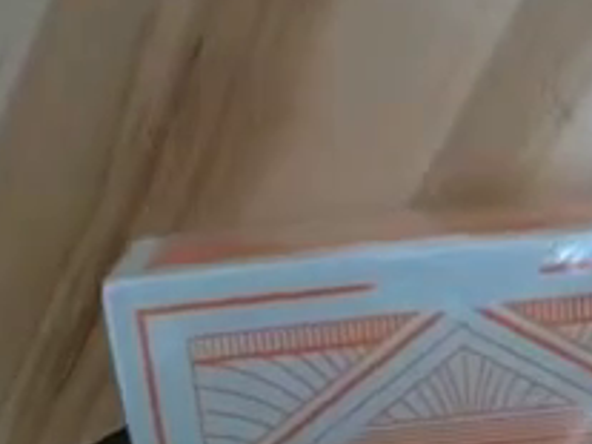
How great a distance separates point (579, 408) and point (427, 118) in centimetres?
3.2

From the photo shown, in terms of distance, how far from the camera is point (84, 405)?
10.1 centimetres

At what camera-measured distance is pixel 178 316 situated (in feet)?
0.28

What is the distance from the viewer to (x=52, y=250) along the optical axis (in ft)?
0.32

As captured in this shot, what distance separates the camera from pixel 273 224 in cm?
9.6

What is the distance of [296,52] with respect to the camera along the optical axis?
9.3 centimetres

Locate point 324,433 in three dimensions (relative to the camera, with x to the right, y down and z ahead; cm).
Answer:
(0.3, 2.0, 8.5)

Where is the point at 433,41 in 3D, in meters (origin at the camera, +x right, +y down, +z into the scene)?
(0.014, -0.018, 0.092)

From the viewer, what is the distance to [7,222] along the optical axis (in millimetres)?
98

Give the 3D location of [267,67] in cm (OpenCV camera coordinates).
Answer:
(-0.3, -1.5, 9.4)

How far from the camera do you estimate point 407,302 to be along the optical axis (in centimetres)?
8.2

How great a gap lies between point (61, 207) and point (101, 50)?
1.6 centimetres

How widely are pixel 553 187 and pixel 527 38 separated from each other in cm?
1.5

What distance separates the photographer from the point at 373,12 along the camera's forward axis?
0.09 metres

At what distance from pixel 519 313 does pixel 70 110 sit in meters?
0.05

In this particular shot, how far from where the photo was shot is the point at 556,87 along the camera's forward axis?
0.09m
